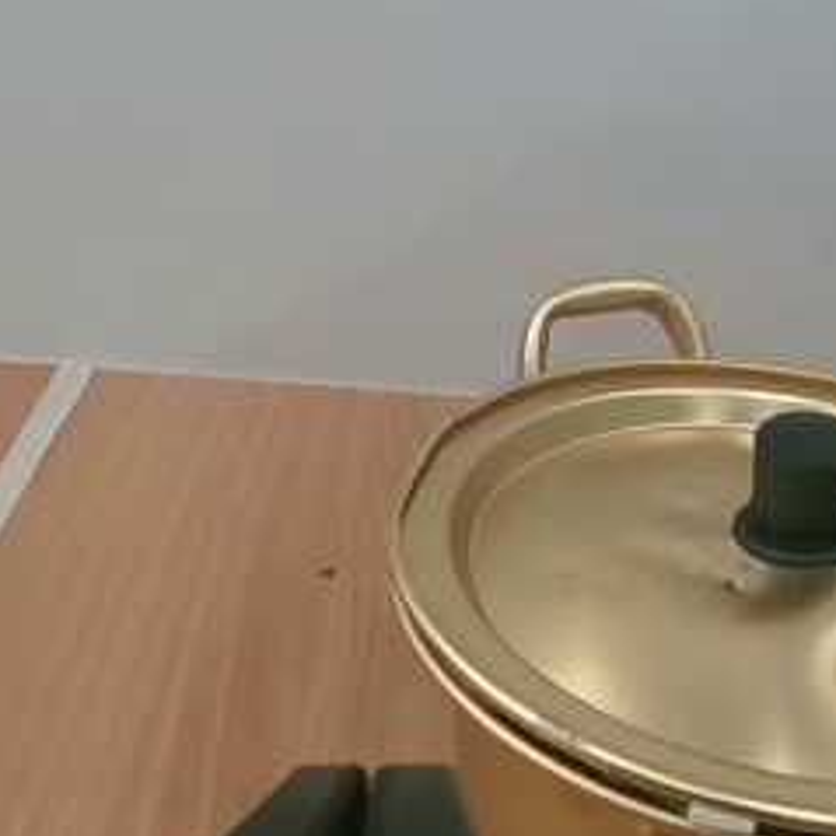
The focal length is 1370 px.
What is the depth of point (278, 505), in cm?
42.3
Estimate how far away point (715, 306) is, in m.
0.48
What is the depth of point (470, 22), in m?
0.43
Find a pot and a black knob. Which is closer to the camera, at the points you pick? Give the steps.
Pot: pixel (816, 774), depth ~ 23.3 cm
Black knob: pixel (802, 494), depth ~ 27.3 cm
Compare the depths: 23.3 < 27.3
Closer: pot
